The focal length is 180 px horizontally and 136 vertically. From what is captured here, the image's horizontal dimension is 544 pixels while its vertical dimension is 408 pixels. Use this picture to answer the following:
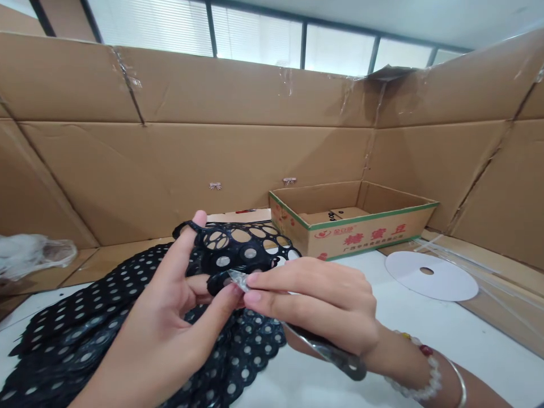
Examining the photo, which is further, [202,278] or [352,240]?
[352,240]

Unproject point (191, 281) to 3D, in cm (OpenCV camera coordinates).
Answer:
(-5.9, 7.7, 14.0)

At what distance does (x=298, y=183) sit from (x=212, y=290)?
55.9cm

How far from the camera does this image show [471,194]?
1.382 ft

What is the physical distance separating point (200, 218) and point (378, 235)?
486mm

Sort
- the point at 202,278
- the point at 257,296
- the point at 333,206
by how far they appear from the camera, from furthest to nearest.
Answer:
1. the point at 333,206
2. the point at 202,278
3. the point at 257,296

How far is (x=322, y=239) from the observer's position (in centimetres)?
42.2

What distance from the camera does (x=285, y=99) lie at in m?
0.490

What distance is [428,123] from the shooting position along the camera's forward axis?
472 millimetres

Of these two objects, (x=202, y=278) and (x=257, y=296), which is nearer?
(x=257, y=296)

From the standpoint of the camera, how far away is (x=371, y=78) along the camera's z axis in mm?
520

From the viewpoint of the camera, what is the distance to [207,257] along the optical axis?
144mm

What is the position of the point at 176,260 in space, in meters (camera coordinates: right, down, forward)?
(-0.066, 0.052, 0.129)

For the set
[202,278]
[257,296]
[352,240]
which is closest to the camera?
[257,296]

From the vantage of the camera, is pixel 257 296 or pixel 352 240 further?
pixel 352 240

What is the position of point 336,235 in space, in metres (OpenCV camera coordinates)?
(0.155, 0.100, 0.428)

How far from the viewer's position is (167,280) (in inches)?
4.77

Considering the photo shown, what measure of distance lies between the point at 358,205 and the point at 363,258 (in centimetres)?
35.6

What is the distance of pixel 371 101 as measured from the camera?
56.8 cm

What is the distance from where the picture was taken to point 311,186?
665 mm

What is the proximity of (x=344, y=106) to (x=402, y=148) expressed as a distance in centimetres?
25.1

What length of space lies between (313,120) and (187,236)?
578 millimetres

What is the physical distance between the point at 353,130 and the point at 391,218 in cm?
40.8
